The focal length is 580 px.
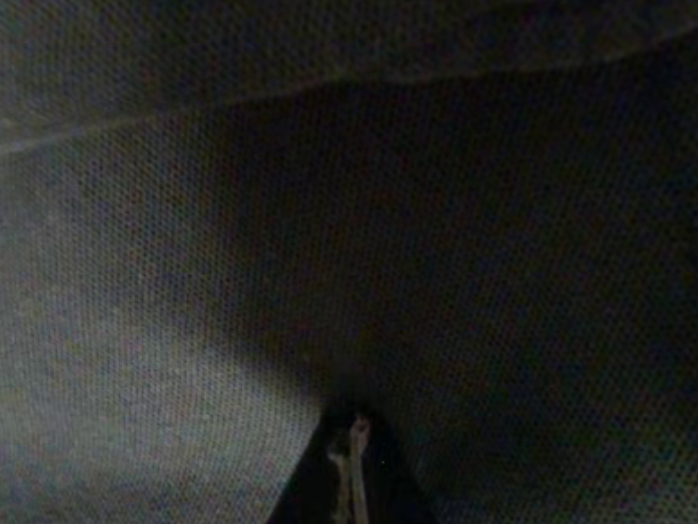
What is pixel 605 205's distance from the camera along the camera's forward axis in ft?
0.237

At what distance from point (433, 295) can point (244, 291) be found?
28 millimetres

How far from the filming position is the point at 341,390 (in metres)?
0.093

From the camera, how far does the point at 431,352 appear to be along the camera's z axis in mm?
86

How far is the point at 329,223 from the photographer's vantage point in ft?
0.267

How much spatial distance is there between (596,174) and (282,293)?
0.151 feet

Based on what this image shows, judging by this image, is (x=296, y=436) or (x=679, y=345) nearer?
(x=679, y=345)

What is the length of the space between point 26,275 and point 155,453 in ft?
0.120

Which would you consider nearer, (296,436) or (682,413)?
(682,413)

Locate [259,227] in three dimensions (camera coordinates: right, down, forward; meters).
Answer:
(-0.013, -0.005, 0.084)

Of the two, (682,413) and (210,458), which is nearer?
(682,413)

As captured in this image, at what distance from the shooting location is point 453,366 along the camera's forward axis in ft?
0.281

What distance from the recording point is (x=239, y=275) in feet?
0.284

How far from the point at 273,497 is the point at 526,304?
5.4 centimetres

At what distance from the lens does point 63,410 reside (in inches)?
4.01

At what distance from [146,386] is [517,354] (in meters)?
0.060

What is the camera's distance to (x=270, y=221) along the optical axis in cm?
8.3

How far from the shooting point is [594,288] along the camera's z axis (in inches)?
2.99

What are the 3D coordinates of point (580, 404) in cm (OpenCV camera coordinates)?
(3.2, 2.0, 8.1)

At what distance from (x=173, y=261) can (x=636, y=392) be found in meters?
0.068

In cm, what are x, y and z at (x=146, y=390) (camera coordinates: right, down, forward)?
(-3.4, 2.1, 9.7)
